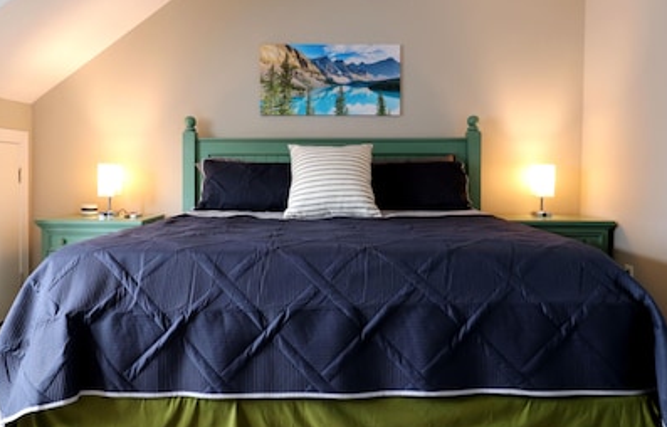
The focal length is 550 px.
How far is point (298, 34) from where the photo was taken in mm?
3648

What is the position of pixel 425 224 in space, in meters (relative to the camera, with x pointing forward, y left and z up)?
(2.49, -0.42, -0.05)

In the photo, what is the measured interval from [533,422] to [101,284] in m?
1.32

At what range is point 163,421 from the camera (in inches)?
63.4

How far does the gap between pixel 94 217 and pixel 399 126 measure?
6.66 feet

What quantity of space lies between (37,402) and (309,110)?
256cm

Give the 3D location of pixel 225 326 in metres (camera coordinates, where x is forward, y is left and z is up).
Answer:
(1.60, 0.31, -0.33)

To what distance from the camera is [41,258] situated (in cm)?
362

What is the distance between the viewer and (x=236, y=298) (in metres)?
1.61

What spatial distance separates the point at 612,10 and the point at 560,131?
797mm

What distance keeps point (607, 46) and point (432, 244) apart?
242 cm

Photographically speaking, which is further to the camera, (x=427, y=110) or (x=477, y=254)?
(x=427, y=110)

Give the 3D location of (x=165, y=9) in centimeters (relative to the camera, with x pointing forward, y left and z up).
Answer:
(363, 112, 136)

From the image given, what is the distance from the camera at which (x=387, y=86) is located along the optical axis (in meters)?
3.66

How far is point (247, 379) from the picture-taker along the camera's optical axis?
160 cm

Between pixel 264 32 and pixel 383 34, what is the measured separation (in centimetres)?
80

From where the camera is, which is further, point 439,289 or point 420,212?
point 420,212

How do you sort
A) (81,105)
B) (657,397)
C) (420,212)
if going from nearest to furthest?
(657,397), (420,212), (81,105)

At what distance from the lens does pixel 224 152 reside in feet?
11.9

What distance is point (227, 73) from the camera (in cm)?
366

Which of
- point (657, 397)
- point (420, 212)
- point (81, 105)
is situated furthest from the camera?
point (81, 105)

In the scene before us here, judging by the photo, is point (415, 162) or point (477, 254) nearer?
point (477, 254)

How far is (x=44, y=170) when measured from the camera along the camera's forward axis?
367cm
